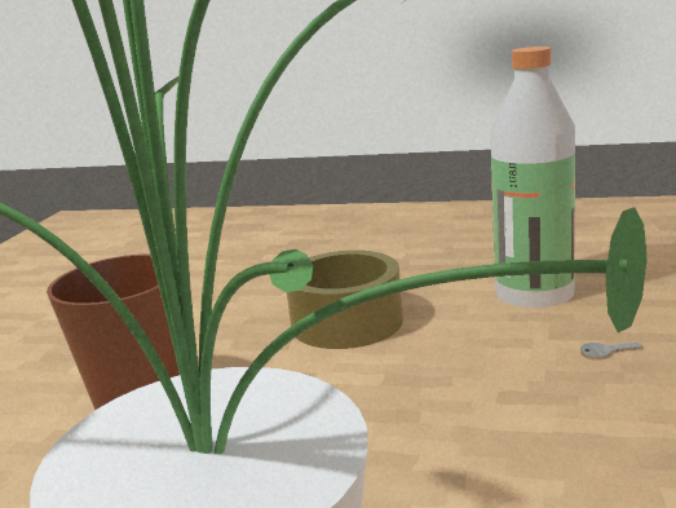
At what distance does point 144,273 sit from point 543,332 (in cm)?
31.1

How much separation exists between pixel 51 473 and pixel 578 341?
0.413m

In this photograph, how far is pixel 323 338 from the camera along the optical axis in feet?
1.988

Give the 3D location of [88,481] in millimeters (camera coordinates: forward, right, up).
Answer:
(280, -92, -84)

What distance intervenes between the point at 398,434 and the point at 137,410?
21.2 cm

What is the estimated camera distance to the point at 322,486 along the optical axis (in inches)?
10.42

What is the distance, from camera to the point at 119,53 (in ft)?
0.728

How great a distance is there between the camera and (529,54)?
58.8 cm

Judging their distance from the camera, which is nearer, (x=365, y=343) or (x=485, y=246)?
(x=365, y=343)

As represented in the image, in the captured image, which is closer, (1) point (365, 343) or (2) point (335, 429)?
(2) point (335, 429)

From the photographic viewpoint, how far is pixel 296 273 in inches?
8.99

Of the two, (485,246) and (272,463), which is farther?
(485,246)

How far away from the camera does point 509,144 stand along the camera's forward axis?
60.3 cm

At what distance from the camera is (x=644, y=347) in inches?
22.20

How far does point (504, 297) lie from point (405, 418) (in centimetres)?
19.4

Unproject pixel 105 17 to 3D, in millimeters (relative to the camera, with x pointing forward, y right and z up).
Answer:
(216, -67, 68)

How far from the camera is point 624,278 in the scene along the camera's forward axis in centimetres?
21.4
